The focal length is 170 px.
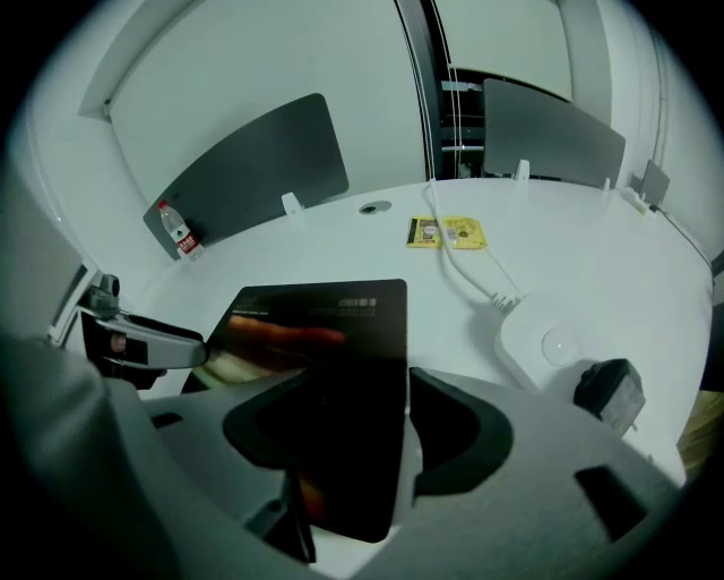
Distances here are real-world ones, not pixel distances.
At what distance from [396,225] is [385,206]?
8.7cm

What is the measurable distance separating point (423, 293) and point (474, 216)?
174 mm

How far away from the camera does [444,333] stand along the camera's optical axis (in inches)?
4.77

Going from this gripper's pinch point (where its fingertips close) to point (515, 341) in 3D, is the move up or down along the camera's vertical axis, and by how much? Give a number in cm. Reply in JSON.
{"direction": "up", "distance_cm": 2.0}

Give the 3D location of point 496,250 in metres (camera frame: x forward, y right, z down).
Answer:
(0.167, 0.152, -0.038)

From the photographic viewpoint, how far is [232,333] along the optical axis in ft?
0.540

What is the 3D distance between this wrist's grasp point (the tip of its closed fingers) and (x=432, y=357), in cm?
5.5

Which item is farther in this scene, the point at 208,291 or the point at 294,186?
the point at 294,186

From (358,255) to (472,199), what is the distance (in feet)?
0.808

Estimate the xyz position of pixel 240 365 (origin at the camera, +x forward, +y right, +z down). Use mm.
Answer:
(133, -121, 79)

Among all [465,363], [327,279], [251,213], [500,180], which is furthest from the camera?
[251,213]

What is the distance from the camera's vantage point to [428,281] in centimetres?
16.0

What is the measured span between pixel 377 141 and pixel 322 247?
1.425 ft

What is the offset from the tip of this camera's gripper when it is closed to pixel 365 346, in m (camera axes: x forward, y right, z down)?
(0.018, 0.008, -0.005)

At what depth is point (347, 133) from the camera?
408 mm

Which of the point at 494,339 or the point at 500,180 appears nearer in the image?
the point at 494,339

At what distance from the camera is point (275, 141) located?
0.915 ft

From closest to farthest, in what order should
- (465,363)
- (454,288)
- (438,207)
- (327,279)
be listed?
(465,363)
(454,288)
(327,279)
(438,207)

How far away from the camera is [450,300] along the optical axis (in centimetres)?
13.9

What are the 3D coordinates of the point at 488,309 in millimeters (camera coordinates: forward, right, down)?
(123, 103, 22)

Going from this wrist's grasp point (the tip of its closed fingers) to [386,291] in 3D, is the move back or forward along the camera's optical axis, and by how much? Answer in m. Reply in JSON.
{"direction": "forward", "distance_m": 0.054}

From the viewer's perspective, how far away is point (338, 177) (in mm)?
354

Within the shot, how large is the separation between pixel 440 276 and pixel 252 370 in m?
0.199

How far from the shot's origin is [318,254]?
24.1 cm

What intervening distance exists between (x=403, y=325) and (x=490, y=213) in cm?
24.2

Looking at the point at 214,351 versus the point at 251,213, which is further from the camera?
the point at 251,213

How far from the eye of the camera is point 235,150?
274 millimetres
